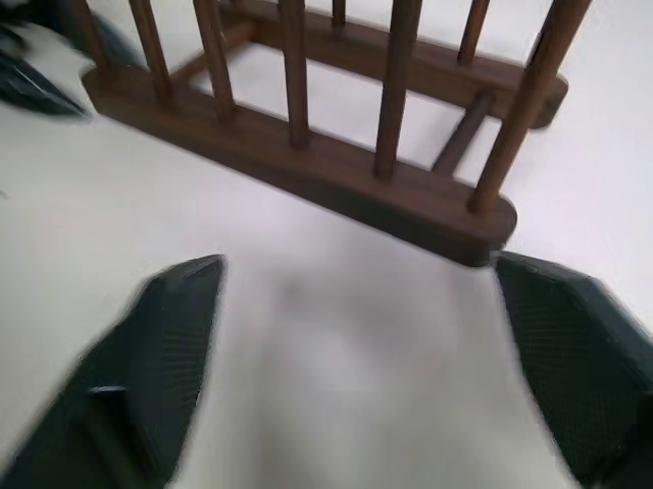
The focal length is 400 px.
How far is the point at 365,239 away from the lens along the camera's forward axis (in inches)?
6.09

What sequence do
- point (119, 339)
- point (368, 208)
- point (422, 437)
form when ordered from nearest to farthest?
point (119, 339), point (422, 437), point (368, 208)

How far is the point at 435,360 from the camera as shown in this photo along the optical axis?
0.122 metres

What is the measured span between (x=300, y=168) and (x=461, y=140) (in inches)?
2.89

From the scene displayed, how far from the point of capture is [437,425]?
0.109 m

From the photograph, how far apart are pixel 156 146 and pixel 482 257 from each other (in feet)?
0.507

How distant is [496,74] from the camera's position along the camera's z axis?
0.672ft

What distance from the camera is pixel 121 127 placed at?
0.667 feet

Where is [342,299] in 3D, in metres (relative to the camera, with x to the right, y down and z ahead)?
(0.007, 0.019, 0.138)

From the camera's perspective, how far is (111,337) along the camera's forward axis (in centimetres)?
6.4

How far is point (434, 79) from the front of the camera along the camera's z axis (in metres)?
0.216

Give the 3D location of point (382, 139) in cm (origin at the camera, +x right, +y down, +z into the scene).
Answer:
(2.2, -3.7, 14.2)

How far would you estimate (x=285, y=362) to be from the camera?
12.2 cm

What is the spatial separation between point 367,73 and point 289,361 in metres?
0.175

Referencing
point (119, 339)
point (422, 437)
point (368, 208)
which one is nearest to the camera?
point (119, 339)

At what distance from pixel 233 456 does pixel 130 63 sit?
8.08 inches

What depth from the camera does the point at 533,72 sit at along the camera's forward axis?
4.22 inches

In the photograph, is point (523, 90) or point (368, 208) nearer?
point (523, 90)

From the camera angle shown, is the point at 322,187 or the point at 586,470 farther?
the point at 322,187

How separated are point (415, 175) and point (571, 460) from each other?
108 millimetres

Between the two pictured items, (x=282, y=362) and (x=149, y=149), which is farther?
(x=149, y=149)

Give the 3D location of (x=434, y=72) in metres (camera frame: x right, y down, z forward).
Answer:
(0.060, -0.092, 0.214)

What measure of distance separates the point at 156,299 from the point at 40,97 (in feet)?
0.650
